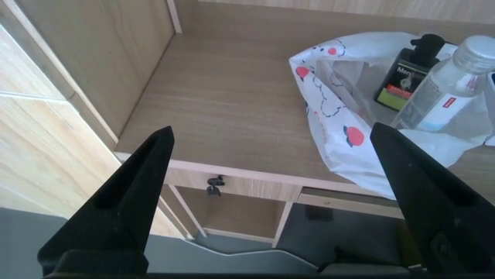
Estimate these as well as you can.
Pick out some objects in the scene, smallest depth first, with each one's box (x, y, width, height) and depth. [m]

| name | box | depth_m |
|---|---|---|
| clear plastic bottle | [391, 36, 104, 96] | 0.287 |
| white plastic bag | [289, 32, 203, 167] | 0.495 |

